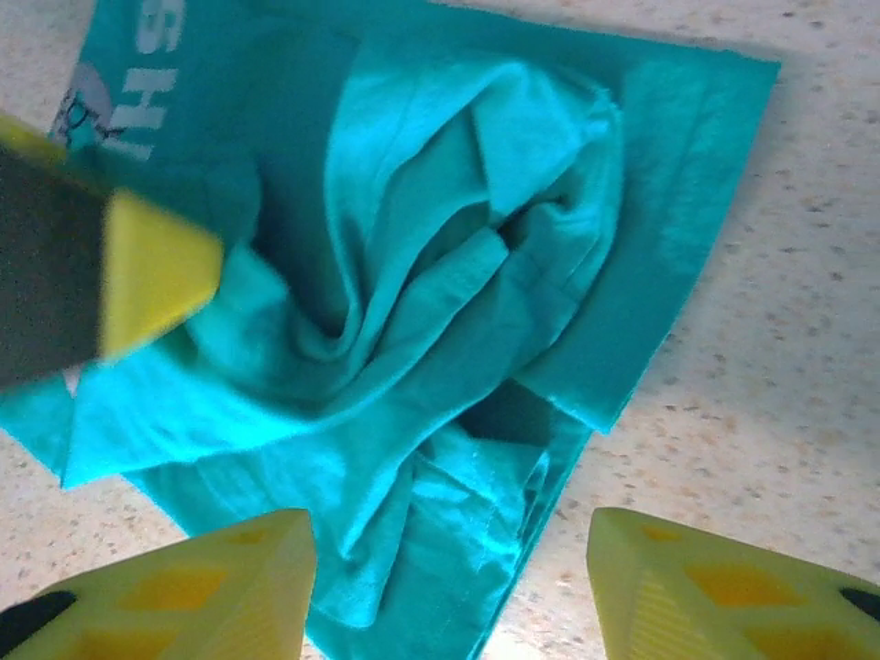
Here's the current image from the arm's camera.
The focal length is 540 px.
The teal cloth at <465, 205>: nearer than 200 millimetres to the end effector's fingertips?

yep

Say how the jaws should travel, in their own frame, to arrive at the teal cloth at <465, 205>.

right 5 millimetres, then up 37 millimetres, then forward 87 millimetres

